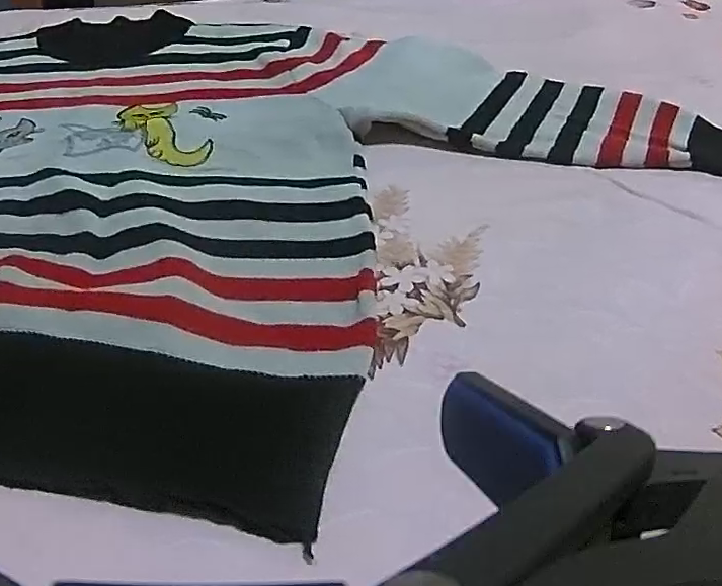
> What is the depth value of pixel x=333, y=465? (Unit: inches)
~12.9 inches.
> Where along the depth axis is pixel x=37, y=519, counting from the camera? (Unit: inches)
~11.3 inches.
> Who's closer to the camera, pixel x=335, y=103 or pixel x=311, y=208?
Pixel x=311, y=208.
